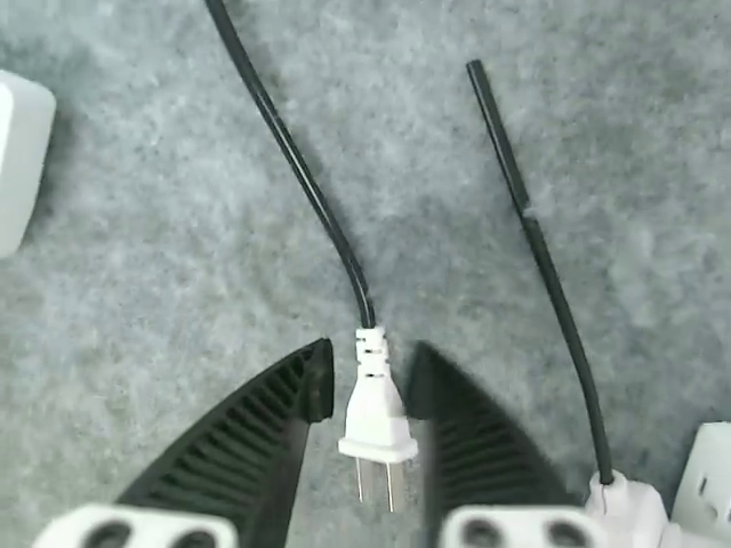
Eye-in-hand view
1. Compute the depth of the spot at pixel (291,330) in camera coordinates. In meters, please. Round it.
That's 0.16 meters.
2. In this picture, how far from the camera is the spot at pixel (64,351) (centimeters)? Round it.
About 16 centimeters from the camera.
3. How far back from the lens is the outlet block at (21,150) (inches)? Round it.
About 5 inches.
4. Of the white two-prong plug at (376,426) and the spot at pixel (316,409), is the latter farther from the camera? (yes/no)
no
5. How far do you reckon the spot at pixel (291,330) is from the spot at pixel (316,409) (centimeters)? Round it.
Roughly 5 centimeters in a straight line.
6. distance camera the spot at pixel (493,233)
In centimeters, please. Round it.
Looks like 16 centimeters.
